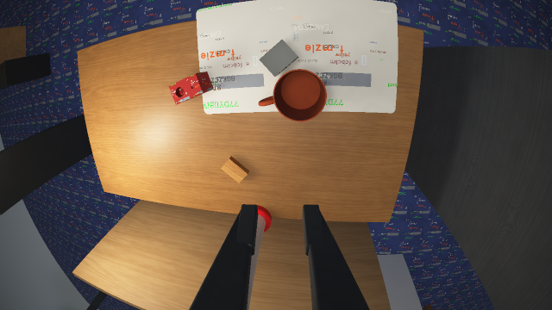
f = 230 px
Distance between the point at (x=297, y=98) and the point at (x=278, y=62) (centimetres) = 9.3
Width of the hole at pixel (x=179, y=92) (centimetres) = 2.3
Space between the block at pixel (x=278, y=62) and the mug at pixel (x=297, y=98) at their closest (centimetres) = 1.1
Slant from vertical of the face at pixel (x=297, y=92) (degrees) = 90
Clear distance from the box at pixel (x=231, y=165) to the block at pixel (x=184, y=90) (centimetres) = 16.9
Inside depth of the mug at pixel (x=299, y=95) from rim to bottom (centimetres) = 8.8
